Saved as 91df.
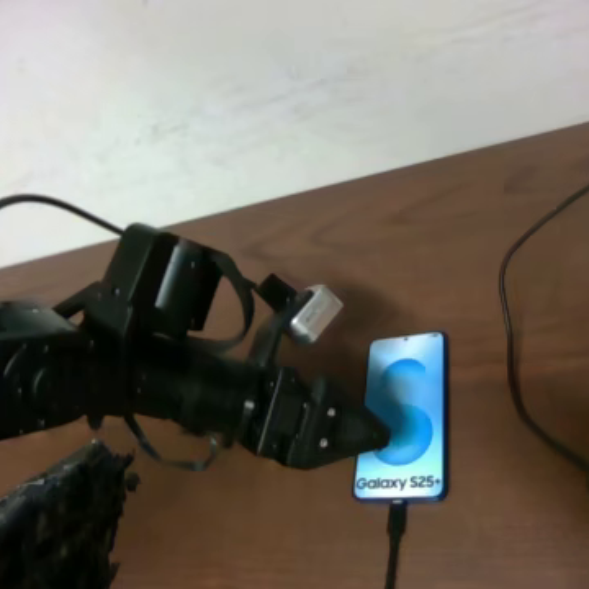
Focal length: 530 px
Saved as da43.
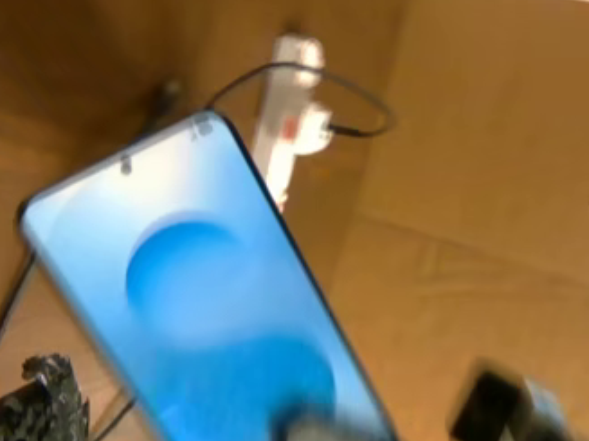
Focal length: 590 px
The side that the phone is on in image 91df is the right.
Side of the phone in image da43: left.
